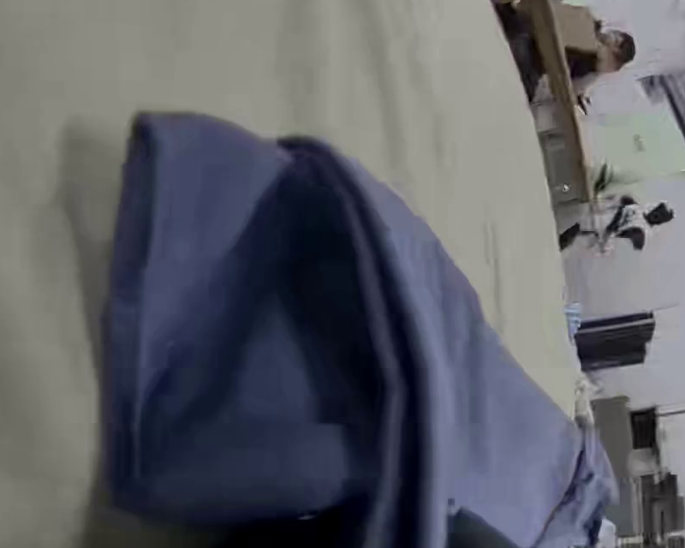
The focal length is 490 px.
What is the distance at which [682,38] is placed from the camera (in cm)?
526.0

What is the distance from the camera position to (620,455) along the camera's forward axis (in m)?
3.230

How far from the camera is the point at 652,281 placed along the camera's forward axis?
4952mm

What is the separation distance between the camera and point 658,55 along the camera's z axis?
5587 millimetres

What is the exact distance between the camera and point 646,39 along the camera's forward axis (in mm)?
5457

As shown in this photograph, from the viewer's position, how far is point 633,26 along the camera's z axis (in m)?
5.398

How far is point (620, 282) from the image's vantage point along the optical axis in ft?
16.237
